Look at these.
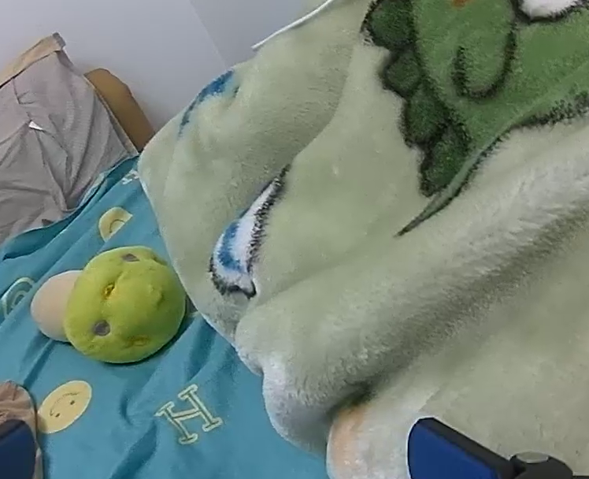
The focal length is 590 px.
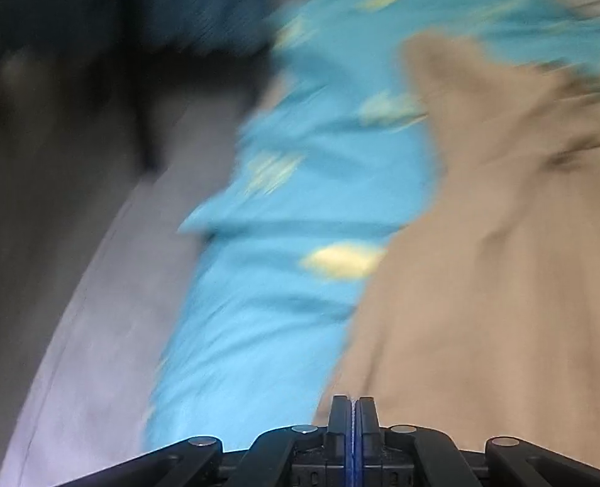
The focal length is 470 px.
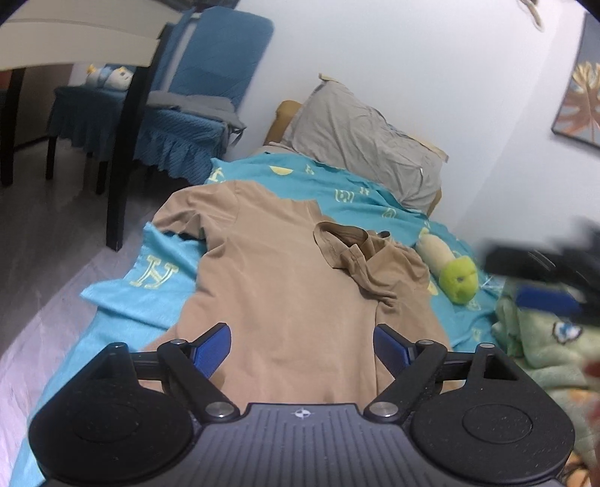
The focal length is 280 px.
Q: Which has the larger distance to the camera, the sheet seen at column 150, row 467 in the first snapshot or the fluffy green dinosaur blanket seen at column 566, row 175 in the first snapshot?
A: sheet
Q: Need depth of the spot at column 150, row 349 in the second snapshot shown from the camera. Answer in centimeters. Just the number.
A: 73.4
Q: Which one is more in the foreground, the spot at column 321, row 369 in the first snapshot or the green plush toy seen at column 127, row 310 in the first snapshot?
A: spot at column 321, row 369 in the first snapshot
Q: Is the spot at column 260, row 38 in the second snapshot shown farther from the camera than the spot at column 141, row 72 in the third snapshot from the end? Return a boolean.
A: False
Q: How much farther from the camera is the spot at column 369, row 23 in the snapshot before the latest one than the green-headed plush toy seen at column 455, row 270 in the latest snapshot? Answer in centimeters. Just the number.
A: 8.6
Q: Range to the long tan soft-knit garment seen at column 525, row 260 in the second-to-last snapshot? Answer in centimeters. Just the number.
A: 33.3
